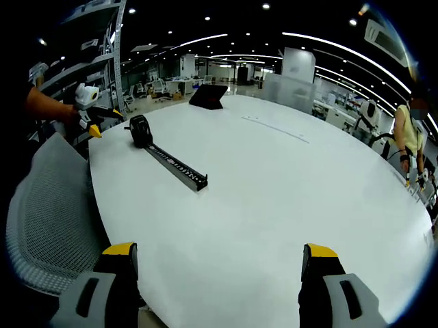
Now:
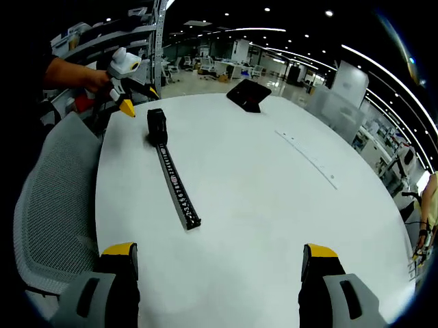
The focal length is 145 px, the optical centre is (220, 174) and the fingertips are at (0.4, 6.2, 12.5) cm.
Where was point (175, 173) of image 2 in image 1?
[170, 157]
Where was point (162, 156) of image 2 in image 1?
[152, 151]
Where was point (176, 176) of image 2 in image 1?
[171, 158]
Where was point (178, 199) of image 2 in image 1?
[181, 172]
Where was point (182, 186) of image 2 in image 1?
[180, 163]
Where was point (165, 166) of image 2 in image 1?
[158, 156]
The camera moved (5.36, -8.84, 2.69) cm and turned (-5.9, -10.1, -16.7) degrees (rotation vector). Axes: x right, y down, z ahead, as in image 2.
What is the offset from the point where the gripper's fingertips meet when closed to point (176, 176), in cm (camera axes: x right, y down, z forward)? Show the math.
Match in image 1: (171, 158)
Lens distortion: small
With the camera's turn undone = (171, 158) rotated by (5.9, 10.1, 16.7) degrees = (206, 134)
Disparity in y = 134 - 176 = -42 px
Pixels from centre = 134 - 174 = -40 px
Depth = (focal length * move down - pixels from centre * move ahead) / disparity = (145 * (-8.84) - (-40) * 2.69) / (-42) = (-1281.8 - (-107.6)) / (-42) = -1174.2 / (-42) = 28.0 cm
Right of the camera: about -8.8 cm
Down from the camera: about 0.5 cm
Offset = (right, down, depth) - fingertips = (-8.8, 0.5, 28.0) - (0.4, 6.2, 12.5) = (-9.2, -5.7, 15.5) cm
Between the fingers? no
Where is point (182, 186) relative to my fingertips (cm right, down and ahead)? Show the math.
Match in image 1: (180, 163)
Lens distortion: small
With the camera's turn undone = (180, 163) rotated by (5.9, 10.1, 16.7) degrees = (213, 141)
Disparity in y = 141 - 186 = -45 px
Pixels from centre = 141 - 174 = -33 px
Depth = (focal length * move down - pixels from centre * move ahead) / disparity = (145 * (-8.84) - (-33) * 2.69) / (-45) = (-1281.8 - (-88.77)) / (-45) = -1193.03 / (-45) = 26.5 cm
Right of the camera: about -7.2 cm
Down from the camera: about 2.4 cm
Offset = (right, down, depth) - fingertips = (-7.2, 2.4, 26.5) - (0.4, 6.2, 12.5) = (-7.6, -3.8, 14.0) cm
Between the fingers? no
